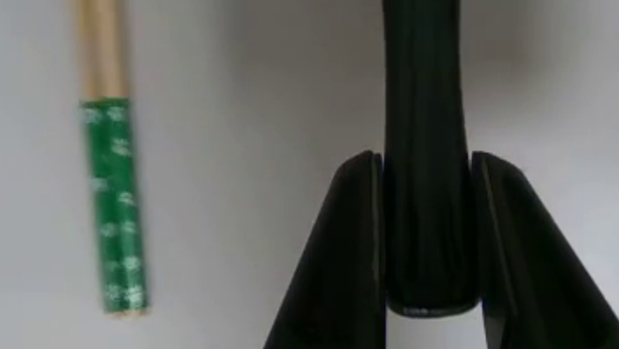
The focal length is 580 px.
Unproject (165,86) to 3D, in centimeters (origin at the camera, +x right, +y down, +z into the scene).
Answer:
(-4.7, -2.9, 20.0)

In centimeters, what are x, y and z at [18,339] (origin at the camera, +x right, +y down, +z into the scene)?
(-10.9, 6.3, 23.0)

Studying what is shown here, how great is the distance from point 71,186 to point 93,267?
31 millimetres

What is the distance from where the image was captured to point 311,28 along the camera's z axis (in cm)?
19.0

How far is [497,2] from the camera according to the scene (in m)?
0.183

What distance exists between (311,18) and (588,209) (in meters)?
0.119

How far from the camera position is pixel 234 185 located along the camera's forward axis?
207 millimetres

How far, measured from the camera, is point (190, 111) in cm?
20.2

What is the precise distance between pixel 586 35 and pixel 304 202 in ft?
0.372

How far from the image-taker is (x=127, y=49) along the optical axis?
198 millimetres

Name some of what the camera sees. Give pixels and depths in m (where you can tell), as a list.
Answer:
- chopsticks [104, 135]: 0.201 m
- black handle [423, 48]

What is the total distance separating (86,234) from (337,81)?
0.348 feet

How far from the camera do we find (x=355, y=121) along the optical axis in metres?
0.195

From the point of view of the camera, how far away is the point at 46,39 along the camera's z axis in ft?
0.655

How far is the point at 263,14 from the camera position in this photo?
192mm
